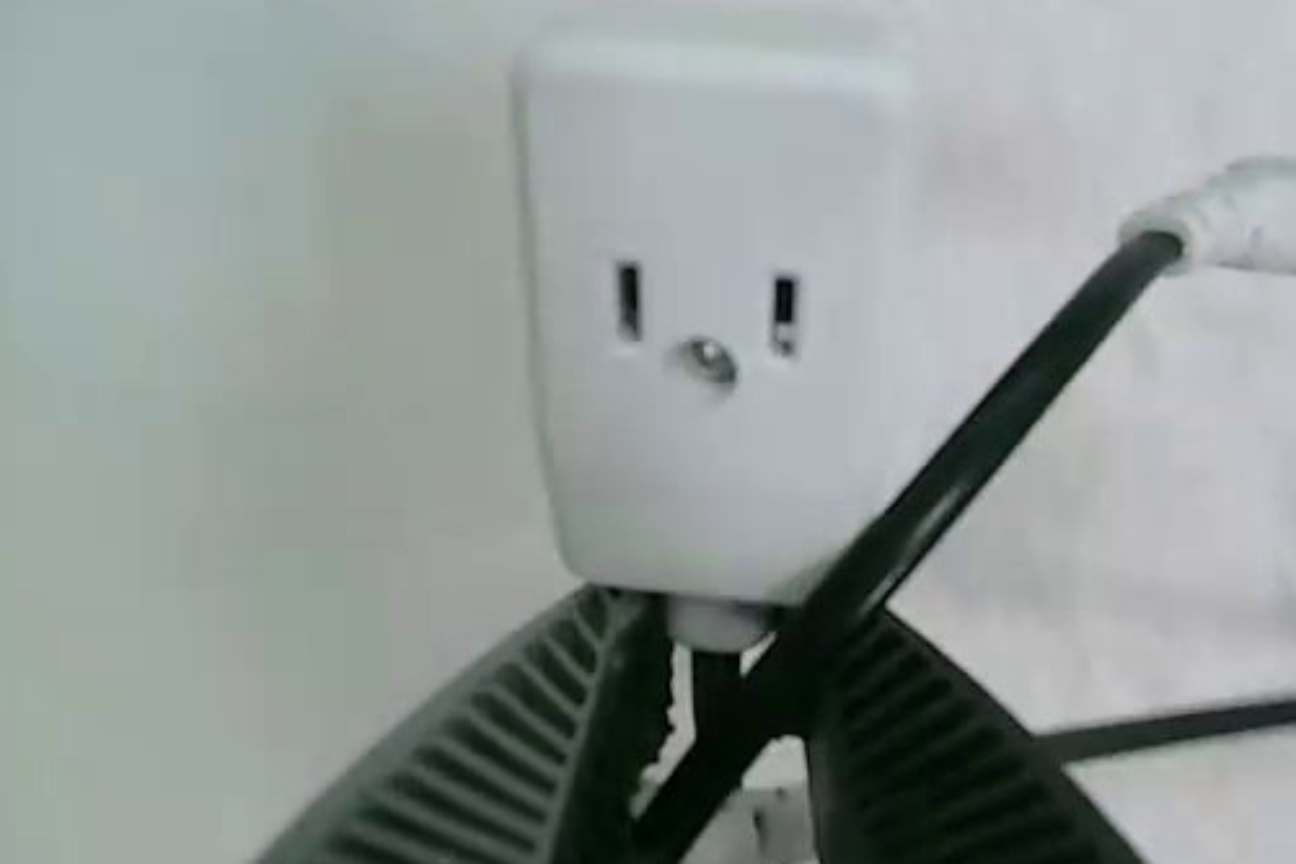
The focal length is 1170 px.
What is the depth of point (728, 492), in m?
0.108
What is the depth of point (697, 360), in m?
0.103
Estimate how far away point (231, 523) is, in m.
0.278
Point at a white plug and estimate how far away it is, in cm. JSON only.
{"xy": [717, 164], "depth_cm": 9.3}
